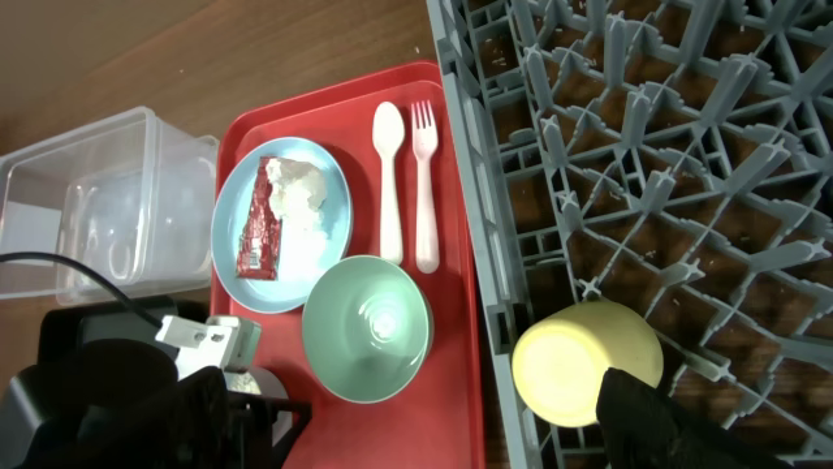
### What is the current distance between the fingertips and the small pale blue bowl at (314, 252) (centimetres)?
Around 34.9 cm to the small pale blue bowl at (314, 252).

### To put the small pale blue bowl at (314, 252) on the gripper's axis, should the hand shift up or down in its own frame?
In gripper coordinates, pointing straight at the small pale blue bowl at (314, 252) requires the gripper to move down.

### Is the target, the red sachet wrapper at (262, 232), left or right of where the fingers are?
Left, as far as I can tell.

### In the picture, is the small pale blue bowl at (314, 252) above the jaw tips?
Yes.

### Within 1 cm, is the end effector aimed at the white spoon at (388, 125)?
no

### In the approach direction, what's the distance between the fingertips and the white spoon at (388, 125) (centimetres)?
About 34.3 cm along the axis.

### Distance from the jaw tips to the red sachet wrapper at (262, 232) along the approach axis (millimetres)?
335 mm.

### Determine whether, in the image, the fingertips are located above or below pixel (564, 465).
In the image, the fingertips are above pixel (564, 465).

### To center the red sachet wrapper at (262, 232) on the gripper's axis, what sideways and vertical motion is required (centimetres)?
The in-plane displacement from the gripper axis to the red sachet wrapper at (262, 232) amounts to 16.2 cm left and 11.4 cm down.

